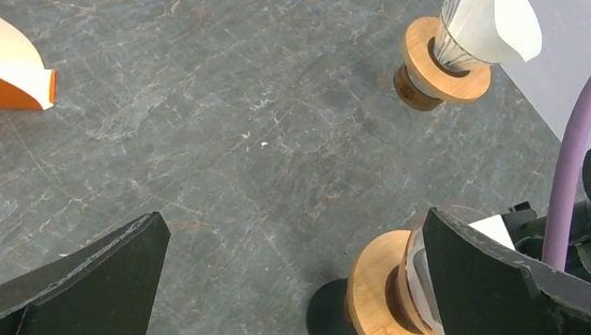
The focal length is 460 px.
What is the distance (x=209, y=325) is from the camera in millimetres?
464

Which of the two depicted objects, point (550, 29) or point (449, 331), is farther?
point (550, 29)

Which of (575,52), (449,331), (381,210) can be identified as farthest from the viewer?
(575,52)

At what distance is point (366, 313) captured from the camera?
1.220 ft

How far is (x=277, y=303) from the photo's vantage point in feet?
1.633

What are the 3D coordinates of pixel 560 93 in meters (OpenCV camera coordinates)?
(0.463, -0.129, 0.799)

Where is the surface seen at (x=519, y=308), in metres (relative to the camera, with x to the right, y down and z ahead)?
(0.042, 0.027, 0.086)

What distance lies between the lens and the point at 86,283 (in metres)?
0.094

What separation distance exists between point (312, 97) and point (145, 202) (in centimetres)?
26.8

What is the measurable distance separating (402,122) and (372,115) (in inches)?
1.94

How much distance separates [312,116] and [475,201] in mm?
268

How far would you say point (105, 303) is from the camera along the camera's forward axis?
0.103 meters

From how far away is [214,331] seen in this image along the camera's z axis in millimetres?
463

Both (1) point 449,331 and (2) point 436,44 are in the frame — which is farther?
(2) point 436,44

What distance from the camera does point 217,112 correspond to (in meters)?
0.573

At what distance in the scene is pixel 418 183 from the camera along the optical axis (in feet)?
2.094

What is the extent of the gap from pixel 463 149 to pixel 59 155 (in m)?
0.546

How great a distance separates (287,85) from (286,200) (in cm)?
17.0

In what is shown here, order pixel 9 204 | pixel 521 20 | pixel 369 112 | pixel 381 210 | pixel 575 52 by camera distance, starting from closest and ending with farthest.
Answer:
pixel 9 204
pixel 521 20
pixel 381 210
pixel 369 112
pixel 575 52

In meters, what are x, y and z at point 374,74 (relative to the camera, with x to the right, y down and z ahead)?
(0.119, -0.141, 0.699)

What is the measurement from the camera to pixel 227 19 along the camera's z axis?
643 mm

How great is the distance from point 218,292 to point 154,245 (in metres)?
0.361

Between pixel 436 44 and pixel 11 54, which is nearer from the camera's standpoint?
pixel 11 54
